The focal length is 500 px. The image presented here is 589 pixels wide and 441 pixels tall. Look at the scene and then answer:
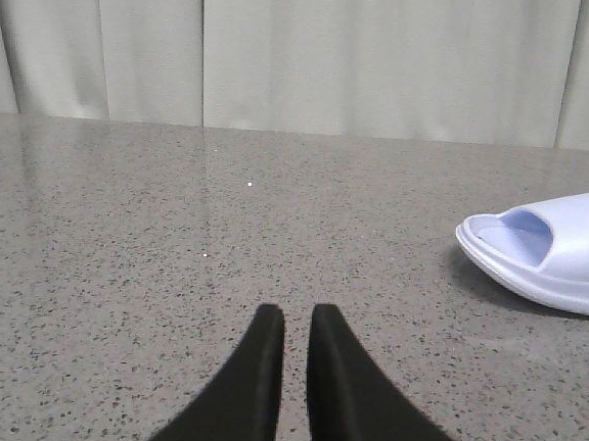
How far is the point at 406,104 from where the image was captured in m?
0.613

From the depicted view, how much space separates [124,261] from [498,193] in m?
0.333

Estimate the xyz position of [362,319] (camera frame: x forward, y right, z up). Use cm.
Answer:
(27.9, 3.7, -5.4)

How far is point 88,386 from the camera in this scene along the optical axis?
0.227 metres

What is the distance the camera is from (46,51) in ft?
2.016

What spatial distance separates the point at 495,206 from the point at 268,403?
402 mm

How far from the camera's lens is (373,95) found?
0.611m

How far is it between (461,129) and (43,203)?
0.469 m

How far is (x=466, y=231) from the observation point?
30.9 cm

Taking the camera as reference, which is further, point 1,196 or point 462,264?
point 1,196

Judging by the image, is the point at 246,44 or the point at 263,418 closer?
the point at 263,418

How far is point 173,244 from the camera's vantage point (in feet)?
1.140

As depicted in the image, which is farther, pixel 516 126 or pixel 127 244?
pixel 516 126

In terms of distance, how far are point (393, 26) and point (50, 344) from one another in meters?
0.493

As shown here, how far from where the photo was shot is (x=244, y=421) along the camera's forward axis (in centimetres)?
7.0

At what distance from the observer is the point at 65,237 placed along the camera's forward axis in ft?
1.147

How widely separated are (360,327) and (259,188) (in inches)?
8.14

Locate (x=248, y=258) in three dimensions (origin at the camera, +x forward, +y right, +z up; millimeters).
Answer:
(333, -30, -25)

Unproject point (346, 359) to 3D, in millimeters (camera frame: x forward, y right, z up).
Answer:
(89, 9, -24)

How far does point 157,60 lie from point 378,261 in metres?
0.409

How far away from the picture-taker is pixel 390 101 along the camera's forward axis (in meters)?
0.613

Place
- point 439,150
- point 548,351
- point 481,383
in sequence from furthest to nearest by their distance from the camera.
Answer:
point 439,150 → point 548,351 → point 481,383

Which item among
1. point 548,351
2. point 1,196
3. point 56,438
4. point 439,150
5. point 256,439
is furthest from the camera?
point 439,150
